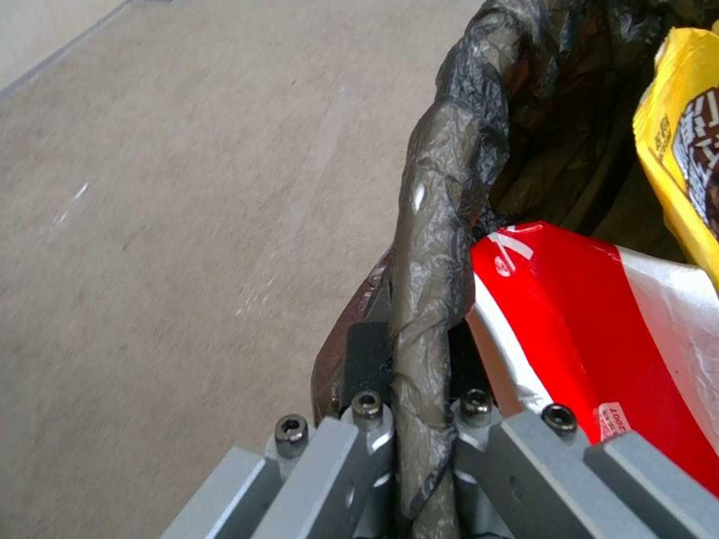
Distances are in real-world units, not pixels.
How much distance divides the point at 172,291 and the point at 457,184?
506 mm

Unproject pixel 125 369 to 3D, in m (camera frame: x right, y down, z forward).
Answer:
(-0.280, 0.090, 0.481)

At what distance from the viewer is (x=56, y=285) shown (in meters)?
0.553

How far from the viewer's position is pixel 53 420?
0.450 meters

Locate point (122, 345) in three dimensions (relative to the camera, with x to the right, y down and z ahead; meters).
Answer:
(-0.294, 0.070, 0.499)

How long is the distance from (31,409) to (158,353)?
0.452 ft

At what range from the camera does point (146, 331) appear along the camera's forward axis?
51.0cm

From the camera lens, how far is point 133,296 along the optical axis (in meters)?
0.539

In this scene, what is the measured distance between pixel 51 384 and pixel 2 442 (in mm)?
59

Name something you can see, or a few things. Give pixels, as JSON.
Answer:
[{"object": "red wrapper", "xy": [600, 308]}]

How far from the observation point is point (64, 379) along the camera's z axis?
18.75 inches

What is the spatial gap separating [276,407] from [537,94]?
36.7 cm

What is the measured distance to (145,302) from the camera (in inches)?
21.01

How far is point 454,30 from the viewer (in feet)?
3.081

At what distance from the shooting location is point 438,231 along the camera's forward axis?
11.7 cm
